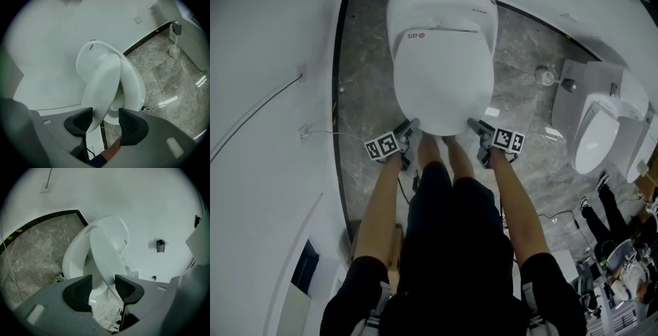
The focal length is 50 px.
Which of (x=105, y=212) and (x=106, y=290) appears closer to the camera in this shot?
(x=105, y=212)

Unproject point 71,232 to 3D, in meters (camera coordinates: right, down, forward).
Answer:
(-0.477, -0.272, 0.609)

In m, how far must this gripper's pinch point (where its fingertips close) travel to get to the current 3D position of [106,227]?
0.389

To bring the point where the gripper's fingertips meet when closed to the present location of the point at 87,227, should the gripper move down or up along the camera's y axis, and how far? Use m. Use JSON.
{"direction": "up", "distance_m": 0.208}

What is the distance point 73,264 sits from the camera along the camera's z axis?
185mm

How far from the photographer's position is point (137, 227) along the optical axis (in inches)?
22.79

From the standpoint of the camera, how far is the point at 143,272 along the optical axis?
1.051 metres

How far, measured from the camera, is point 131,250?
0.828 meters

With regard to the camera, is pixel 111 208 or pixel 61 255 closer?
pixel 61 255

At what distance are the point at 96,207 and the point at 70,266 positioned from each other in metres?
0.822

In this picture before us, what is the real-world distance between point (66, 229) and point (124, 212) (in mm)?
809

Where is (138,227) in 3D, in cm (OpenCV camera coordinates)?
(48.3, -33.1, 57.7)

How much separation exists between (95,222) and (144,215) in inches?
25.66

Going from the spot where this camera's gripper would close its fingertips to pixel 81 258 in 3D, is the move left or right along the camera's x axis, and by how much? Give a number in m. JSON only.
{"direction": "left", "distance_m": 0.117}

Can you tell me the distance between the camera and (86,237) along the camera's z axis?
0.891 feet

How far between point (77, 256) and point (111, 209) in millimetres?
722

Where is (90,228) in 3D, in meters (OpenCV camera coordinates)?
(-0.097, -0.152, 0.306)

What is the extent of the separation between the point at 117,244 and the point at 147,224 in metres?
0.533

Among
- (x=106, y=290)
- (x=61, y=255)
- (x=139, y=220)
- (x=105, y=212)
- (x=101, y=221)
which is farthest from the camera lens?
(x=106, y=290)

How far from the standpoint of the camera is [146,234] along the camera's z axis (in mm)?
578

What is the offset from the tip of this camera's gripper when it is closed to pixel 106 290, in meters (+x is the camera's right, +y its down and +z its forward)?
(0.031, 0.776, 0.773)

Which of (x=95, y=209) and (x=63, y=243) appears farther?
(x=95, y=209)

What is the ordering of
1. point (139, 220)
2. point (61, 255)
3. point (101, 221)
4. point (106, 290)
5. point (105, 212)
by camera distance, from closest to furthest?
point (101, 221)
point (61, 255)
point (139, 220)
point (105, 212)
point (106, 290)

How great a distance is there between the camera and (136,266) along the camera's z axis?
1.010 meters

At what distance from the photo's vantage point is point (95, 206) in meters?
0.575

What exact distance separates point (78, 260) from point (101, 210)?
75.5 cm

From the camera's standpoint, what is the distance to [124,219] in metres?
0.590
